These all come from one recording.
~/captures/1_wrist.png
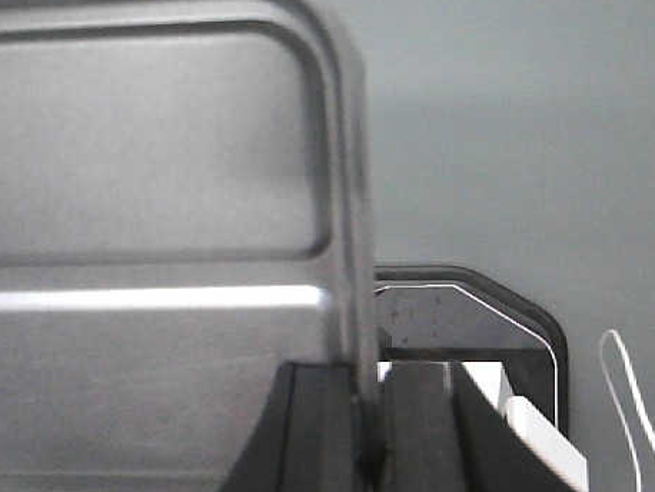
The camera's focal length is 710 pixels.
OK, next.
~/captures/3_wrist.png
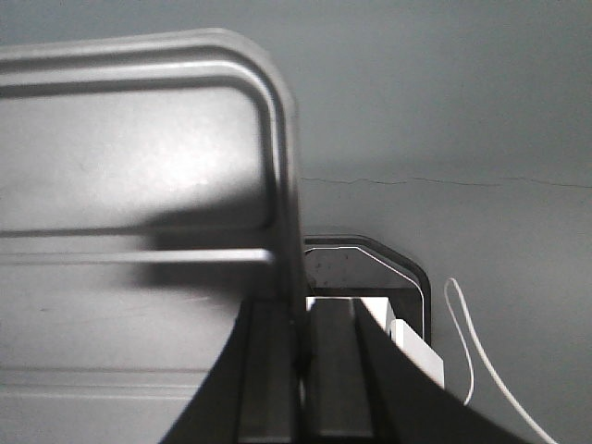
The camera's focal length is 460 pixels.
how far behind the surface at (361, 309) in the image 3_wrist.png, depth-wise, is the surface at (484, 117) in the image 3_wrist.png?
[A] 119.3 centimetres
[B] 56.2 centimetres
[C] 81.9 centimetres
C
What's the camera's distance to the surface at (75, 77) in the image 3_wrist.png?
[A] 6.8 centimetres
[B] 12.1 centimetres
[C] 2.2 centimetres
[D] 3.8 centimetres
B
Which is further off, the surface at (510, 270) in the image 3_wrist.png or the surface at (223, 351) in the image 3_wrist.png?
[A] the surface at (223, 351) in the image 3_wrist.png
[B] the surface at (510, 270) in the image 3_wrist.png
B
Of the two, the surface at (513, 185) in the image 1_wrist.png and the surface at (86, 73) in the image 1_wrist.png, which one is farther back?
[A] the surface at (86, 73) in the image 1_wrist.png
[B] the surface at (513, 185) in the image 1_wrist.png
B
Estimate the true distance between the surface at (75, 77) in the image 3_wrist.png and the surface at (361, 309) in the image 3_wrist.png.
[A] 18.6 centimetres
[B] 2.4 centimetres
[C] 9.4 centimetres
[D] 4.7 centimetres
C
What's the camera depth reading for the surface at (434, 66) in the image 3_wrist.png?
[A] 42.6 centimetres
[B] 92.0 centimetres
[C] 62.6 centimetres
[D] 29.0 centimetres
B
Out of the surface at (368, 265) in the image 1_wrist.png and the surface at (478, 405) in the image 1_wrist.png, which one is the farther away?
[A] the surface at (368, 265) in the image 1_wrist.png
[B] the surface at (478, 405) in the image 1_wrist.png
A
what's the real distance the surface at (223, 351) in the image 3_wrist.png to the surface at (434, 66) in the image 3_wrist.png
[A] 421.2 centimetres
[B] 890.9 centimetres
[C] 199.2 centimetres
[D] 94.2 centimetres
D
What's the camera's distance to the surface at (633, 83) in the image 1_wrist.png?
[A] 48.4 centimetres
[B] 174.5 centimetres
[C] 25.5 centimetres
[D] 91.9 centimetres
D
